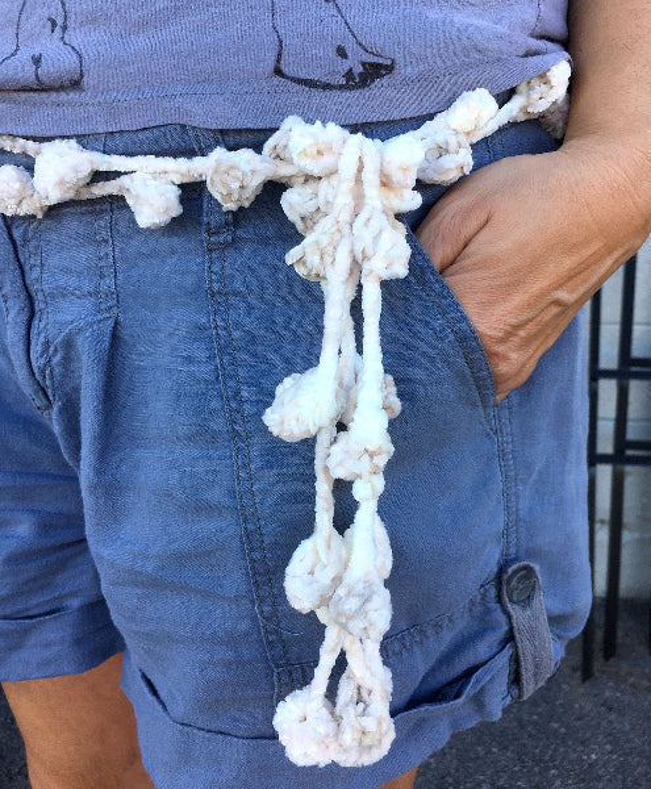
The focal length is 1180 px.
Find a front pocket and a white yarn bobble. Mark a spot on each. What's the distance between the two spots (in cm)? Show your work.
Front pocket: at (453, 318), depth ≈ 64.2 cm
White yarn bobble: at (314, 571), depth ≈ 62.3 cm
Difference across the image ≈ 15.4 cm
Depth difference = 64.2 − 62.3 = 1.9 cm
Straight-line distance = √(difference across the image² + depth difference²) = √(15.4² + 1.9²) = 15.5 cm
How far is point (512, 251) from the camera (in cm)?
65.8
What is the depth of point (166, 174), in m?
0.628
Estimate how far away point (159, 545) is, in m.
0.658
